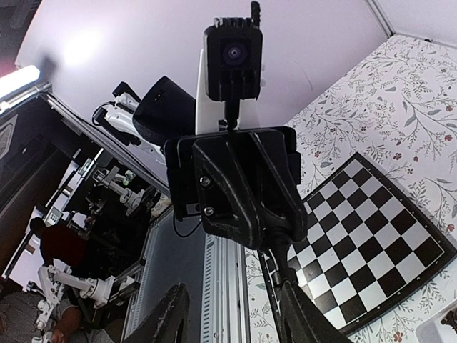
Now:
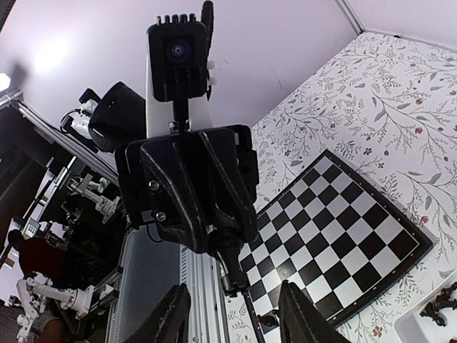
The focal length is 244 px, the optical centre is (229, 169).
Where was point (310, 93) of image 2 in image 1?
[340, 94]
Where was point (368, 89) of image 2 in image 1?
[399, 93]
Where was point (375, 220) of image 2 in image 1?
[402, 226]
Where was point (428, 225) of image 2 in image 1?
[454, 233]
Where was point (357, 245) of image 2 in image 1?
[384, 250]
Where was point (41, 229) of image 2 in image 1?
[63, 218]
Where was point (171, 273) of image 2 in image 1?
[195, 268]
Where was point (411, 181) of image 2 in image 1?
[439, 189]
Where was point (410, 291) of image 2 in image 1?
[432, 298]
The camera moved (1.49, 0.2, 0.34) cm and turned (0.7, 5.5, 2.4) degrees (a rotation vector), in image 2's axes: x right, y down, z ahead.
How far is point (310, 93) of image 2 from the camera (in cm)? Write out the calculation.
Match in image 1: (340, 94)
Lens distortion: too large to triangulate
Estimated depth ≈ 64.5 cm
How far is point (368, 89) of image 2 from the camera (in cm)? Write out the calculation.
Match in image 1: (399, 93)
Lens distortion: too large to triangulate
Estimated depth ≈ 47.4 cm
